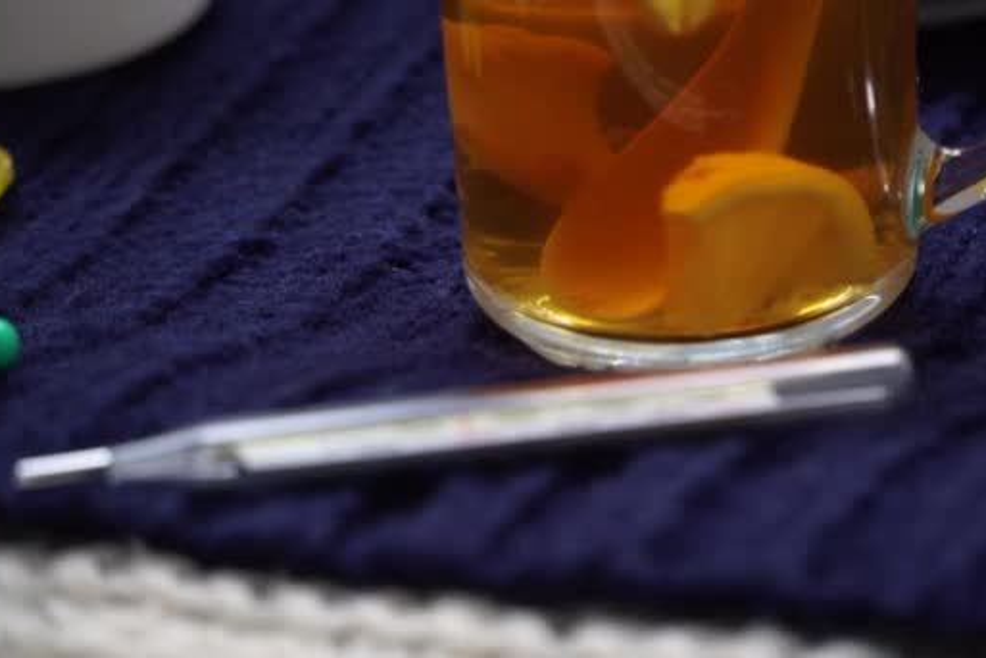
Q: Quick question, how long is the glass mug base? Reply in plain English.
A: Around 6.0 centimetres, longest side.
Q: Please tell me the depth of the glass mug base as seen from the camera. Reply in plain English.
A: Roughly 38.0 centimetres from the viewpoint.
